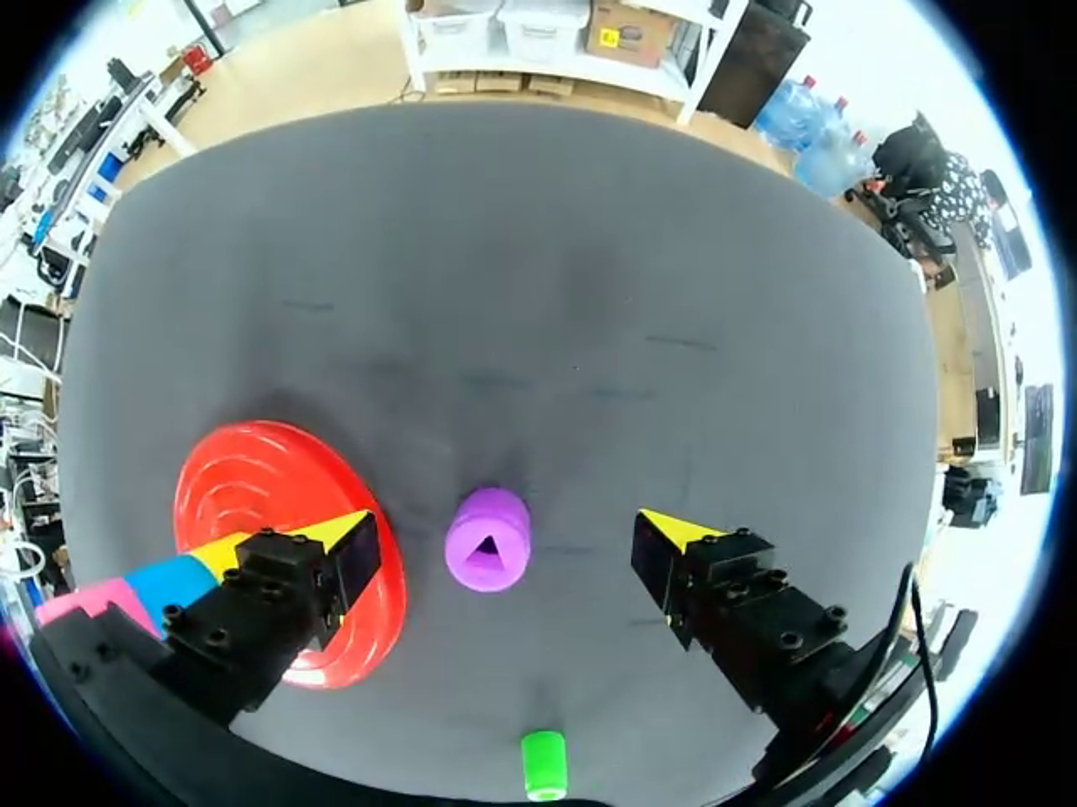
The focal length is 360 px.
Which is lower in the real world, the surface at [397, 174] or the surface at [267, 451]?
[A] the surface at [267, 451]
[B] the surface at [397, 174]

B

